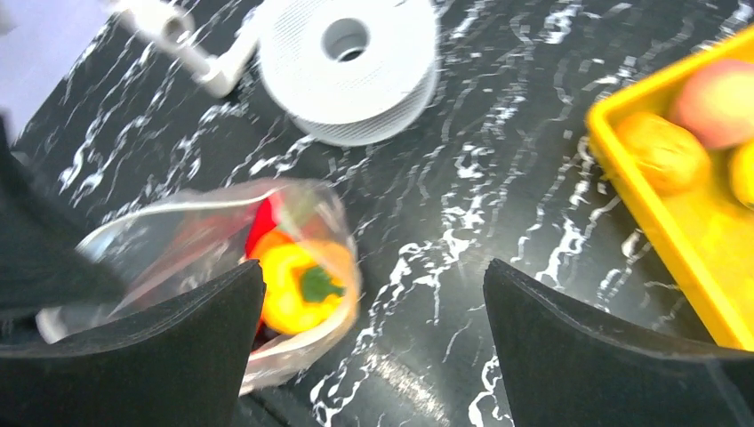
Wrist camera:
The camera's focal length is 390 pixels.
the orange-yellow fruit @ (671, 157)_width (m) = 0.056
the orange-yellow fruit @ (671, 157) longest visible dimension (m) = 0.082
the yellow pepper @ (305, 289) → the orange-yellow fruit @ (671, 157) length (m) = 0.342
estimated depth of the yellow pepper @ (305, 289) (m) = 0.278
